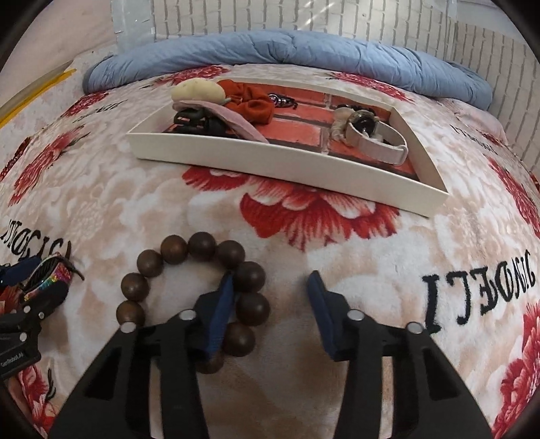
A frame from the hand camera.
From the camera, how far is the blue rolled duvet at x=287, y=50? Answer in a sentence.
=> Measured from the camera, the blue rolled duvet at x=287, y=50 is 55.1 cm away.
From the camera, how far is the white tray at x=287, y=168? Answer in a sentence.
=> Measured from the camera, the white tray at x=287, y=168 is 16.7 cm away.
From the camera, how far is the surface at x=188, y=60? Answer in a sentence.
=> Measured from the camera, the surface at x=188, y=60 is 56.0 cm away.
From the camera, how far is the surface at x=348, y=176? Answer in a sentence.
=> Measured from the camera, the surface at x=348, y=176 is 15.7 cm away.
